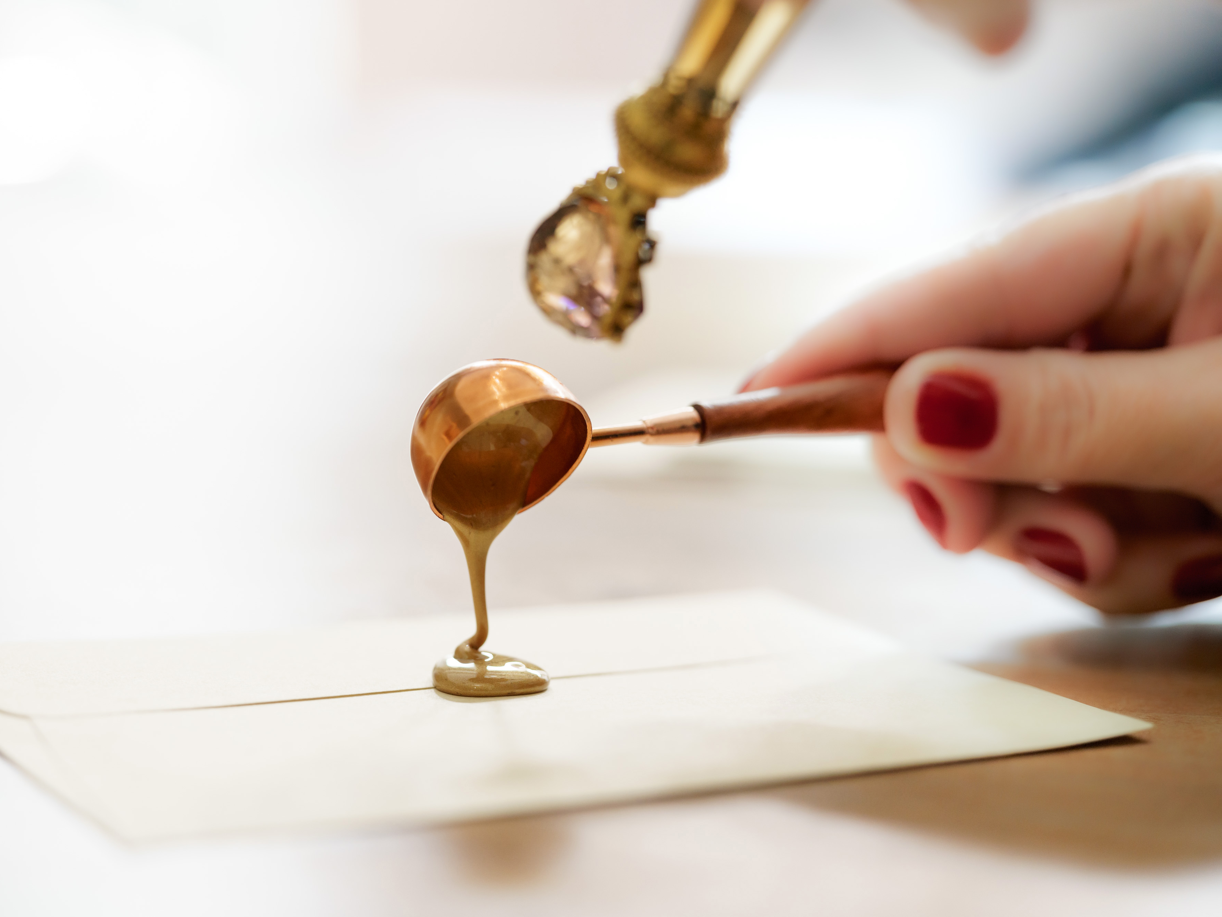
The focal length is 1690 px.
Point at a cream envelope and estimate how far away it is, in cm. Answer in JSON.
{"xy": [480, 755], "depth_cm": 22.4}
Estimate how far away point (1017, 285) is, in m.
0.330
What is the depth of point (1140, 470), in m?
0.298
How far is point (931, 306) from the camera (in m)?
0.335
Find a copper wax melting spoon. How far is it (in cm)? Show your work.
Position in the image: (564, 455)
Edges: (440, 517), (890, 373)
Size in pixels = sqrt((890 - 440)**2 + (517 - 373)**2) = 472 px
Real size ~ 7.4 cm
Distance from the camera = focal length * real size / size in pixels = 1690 * 7.4 / 472 = 26.5 cm
